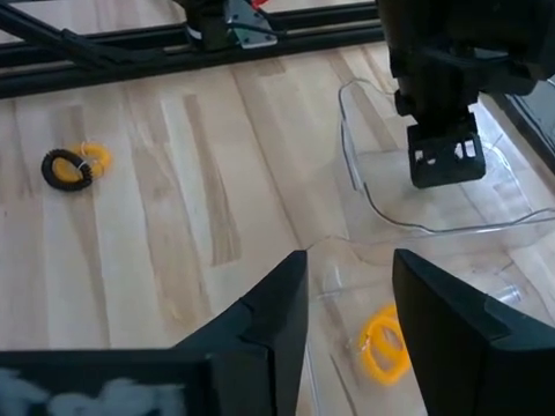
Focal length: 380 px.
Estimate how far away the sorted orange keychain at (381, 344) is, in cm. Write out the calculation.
Physical size ≈ 5.9 cm
Endpoints: (374, 316), (392, 384)
Size in the image = √((392 − 374)² + (384 − 316)²) = 70 px
Distance = focal length × physical size / size in the image = 380 × 5.9 / 70 = 32.0 cm
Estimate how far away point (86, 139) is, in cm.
42.3
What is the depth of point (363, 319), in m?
0.359
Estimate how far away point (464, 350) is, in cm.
6.7
